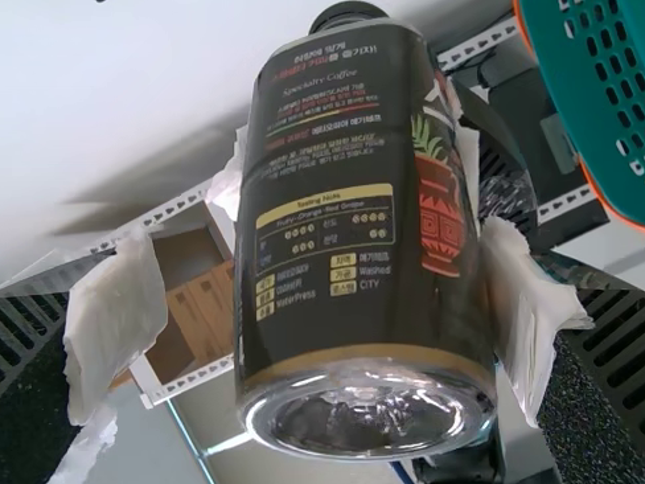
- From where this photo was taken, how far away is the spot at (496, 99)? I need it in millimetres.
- The camera is 1110 millimetres from the spot at (496, 99).
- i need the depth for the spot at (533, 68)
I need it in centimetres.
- The depth is 109.5 centimetres.
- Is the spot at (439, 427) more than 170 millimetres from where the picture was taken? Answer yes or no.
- No
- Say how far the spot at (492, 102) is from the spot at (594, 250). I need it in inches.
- It's about 64.8 inches.
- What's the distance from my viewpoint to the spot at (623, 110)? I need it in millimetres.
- Close to 643 millimetres.
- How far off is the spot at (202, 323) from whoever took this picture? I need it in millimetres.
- About 1247 millimetres from the camera.
